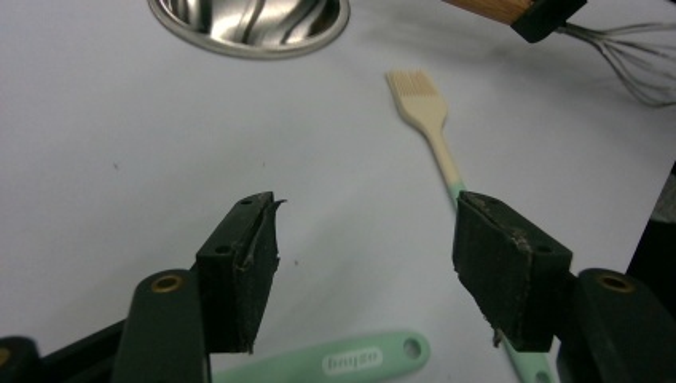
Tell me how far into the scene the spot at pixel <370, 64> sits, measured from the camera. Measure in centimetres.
23.8 cm or so.
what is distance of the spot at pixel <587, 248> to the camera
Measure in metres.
Estimated at 0.190 m.
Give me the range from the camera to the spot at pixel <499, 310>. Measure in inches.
It's roughly 2.9 in from the lens.
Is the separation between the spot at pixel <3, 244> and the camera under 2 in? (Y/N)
N
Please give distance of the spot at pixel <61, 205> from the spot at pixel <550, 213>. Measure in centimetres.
They're about 24.3 cm apart.
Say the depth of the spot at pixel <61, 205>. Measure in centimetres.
It's about 14.0 cm away.
